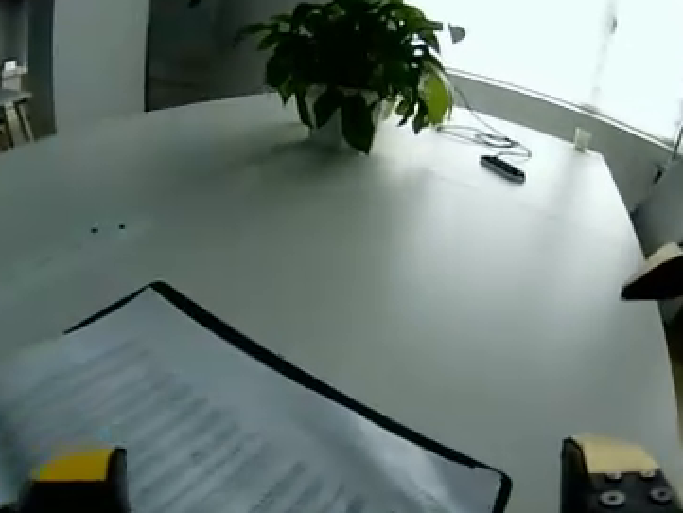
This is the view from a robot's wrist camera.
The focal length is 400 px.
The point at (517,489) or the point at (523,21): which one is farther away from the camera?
the point at (523,21)

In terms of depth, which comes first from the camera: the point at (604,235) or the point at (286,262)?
the point at (286,262)

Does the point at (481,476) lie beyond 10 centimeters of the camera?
yes

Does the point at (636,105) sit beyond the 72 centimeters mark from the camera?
yes

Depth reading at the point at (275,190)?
roughly 54.0 centimeters

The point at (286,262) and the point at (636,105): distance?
roughly 225.2 centimeters

